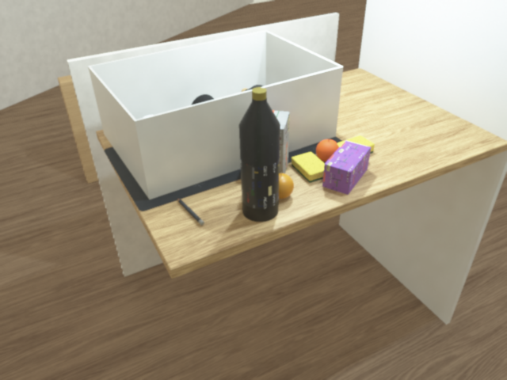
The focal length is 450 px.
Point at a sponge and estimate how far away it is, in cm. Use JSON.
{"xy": [308, 166], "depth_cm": 120.4}
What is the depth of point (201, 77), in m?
1.495
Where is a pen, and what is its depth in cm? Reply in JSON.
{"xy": [191, 212], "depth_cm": 108.2}
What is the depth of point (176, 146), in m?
1.103
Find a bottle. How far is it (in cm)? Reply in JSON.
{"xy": [260, 159], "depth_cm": 96.3}
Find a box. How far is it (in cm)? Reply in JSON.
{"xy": [346, 167], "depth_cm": 112.0}
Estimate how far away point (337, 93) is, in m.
1.299
